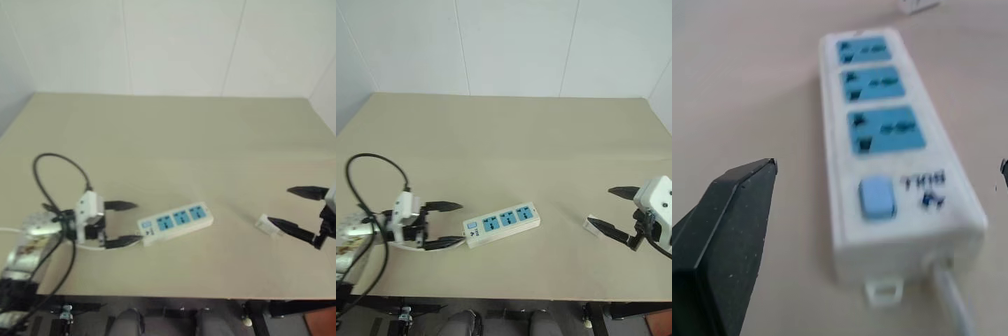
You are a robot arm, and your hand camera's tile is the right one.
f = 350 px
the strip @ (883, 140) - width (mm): 55
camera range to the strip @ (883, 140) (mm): 157
